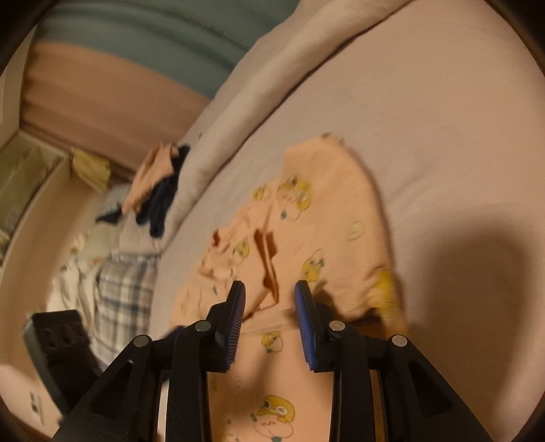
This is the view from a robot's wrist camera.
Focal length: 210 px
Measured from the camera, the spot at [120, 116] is 94.4 cm away.
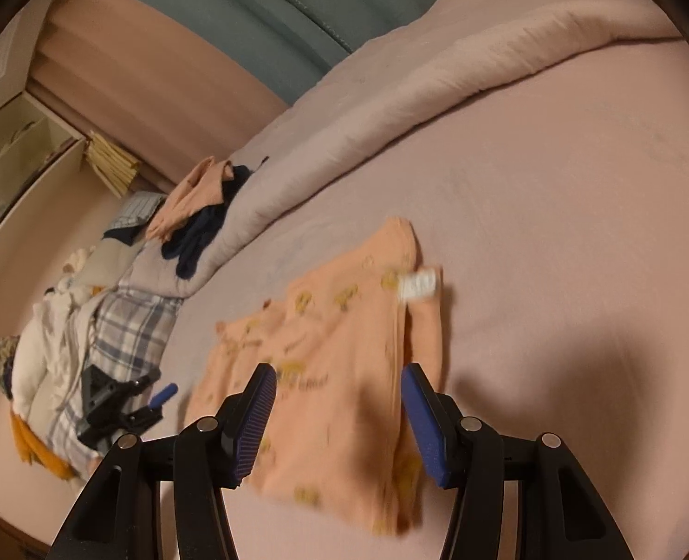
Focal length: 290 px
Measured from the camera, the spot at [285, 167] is 50.5 cm away.
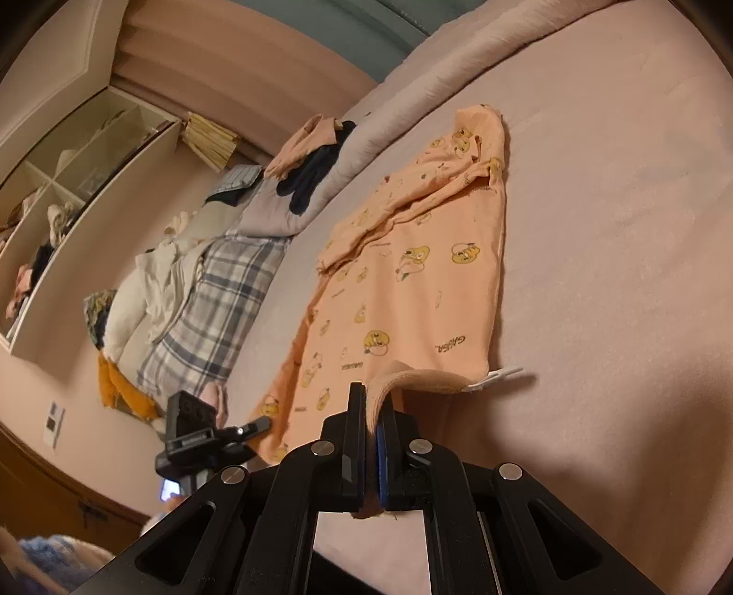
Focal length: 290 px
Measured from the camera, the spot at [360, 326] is 29.5 cm away.
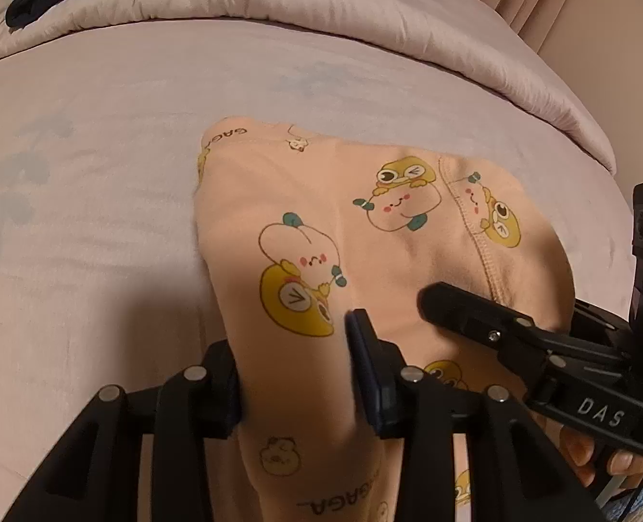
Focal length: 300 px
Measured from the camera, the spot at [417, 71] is 31.8 cm away.
